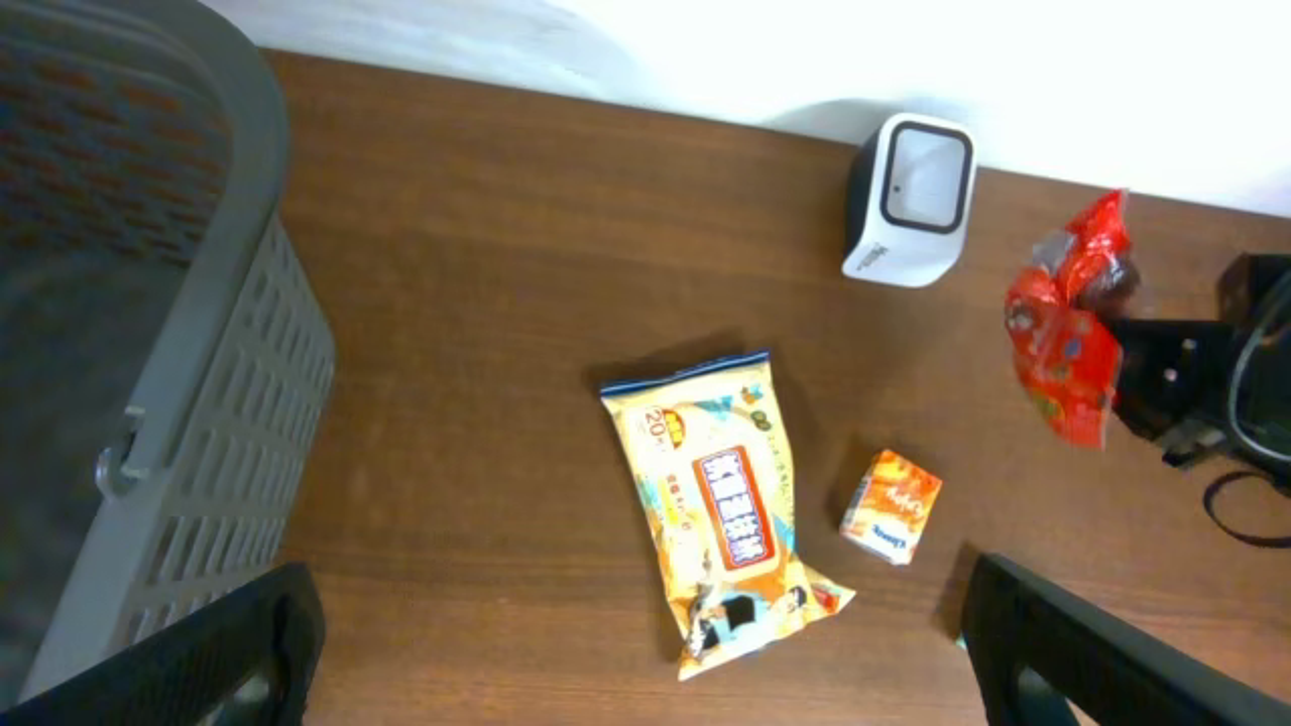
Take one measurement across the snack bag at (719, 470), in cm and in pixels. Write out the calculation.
Physical span ~ 20.6 cm
Opposite edges: (691, 369), (768, 641)
Span in the image = sqrt((768 - 691)**2 + (641 - 369)**2) = 283 px
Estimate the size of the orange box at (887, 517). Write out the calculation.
Physical span ~ 7.7 cm
Opposite edges: (871, 550), (915, 466)
Span in the image = sqrt((915 - 871)**2 + (550 - 466)**2) = 95 px
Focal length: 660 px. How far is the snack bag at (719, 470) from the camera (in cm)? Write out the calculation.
Depth = focal length * physical span / span in the image = 660 * 20.6 / 283 = 48.0 cm
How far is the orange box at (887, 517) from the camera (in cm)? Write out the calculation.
Depth = focal length * physical span / span in the image = 660 * 7.7 / 95 = 53.5 cm
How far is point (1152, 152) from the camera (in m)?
0.617
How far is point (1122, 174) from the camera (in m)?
0.654
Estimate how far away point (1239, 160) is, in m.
0.621
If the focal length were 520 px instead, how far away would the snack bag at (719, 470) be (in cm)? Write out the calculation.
Depth = focal length * physical span / span in the image = 520 * 20.6 / 283 = 37.9 cm
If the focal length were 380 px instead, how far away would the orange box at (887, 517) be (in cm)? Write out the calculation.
Depth = focal length * physical span / span in the image = 380 * 7.7 / 95 = 30.8 cm
